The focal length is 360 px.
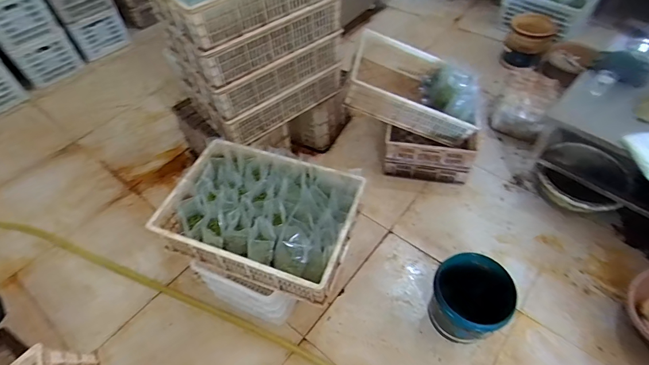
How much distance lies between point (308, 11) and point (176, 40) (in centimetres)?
51.9

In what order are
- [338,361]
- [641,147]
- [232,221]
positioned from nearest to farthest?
[232,221] → [338,361] → [641,147]

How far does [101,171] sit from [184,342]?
3.657 feet

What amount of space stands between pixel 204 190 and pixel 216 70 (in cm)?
42.6

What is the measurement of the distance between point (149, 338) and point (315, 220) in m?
0.782

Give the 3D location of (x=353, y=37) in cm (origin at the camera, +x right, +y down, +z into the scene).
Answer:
(20.8, -104.5, 260.9)

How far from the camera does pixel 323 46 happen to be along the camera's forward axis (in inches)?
59.62

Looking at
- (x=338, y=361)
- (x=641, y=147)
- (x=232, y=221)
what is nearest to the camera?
(x=232, y=221)

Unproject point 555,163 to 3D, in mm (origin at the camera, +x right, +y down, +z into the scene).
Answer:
(1107, -92, 1741)

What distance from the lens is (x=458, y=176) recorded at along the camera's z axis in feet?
5.794

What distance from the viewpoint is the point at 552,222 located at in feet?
5.899

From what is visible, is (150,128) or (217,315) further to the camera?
(150,128)

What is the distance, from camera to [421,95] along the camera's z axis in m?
1.962

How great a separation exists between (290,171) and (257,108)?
1.325 feet

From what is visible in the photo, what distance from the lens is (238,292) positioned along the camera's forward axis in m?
1.297

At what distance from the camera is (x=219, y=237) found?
1.138 m

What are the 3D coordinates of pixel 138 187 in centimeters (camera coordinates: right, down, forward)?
(-96.7, 2.5, 188.5)

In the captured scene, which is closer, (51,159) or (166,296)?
(166,296)

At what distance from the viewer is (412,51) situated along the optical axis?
6.004 feet

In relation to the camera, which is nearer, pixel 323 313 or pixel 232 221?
pixel 232 221

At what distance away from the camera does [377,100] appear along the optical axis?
1622 millimetres

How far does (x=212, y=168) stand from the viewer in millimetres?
1292

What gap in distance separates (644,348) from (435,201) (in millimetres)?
944
